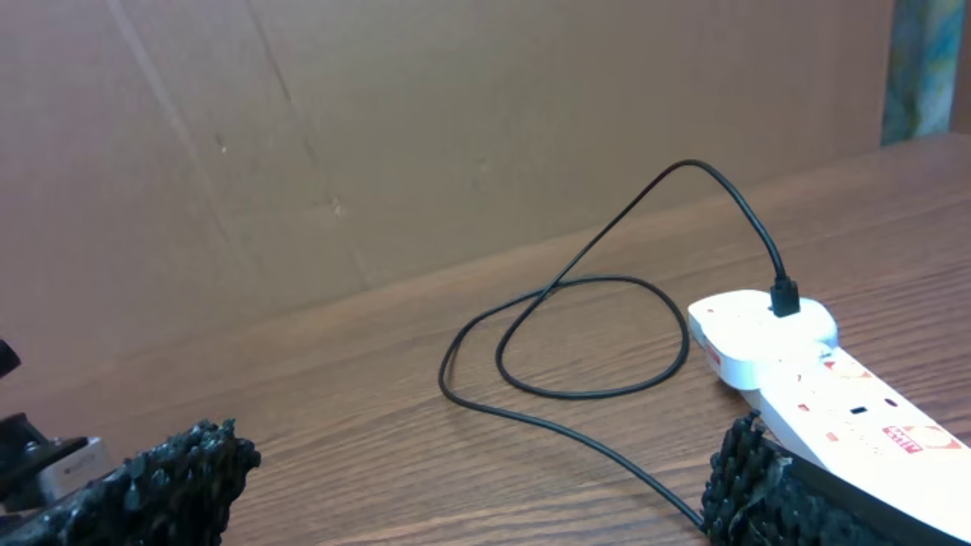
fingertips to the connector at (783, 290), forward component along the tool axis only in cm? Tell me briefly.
Roughly 19.0 centimetres.
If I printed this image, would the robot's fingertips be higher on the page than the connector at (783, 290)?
No.
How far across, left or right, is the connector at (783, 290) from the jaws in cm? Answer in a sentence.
It comes to 17.9 centimetres to the right.
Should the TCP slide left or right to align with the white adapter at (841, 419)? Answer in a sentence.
That's right.
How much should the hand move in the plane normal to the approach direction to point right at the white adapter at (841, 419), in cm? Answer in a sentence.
It's 18.7 centimetres to the right and 10.5 centimetres down in the gripper's frame.
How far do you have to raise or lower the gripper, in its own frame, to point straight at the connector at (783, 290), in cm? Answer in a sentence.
The TCP, moving up or down in the gripper's frame to center on the connector at (783, 290), needs to go 6.1 centimetres down.
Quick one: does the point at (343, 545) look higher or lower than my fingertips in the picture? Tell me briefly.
In the picture, the point at (343, 545) appears lower than the fingertips.
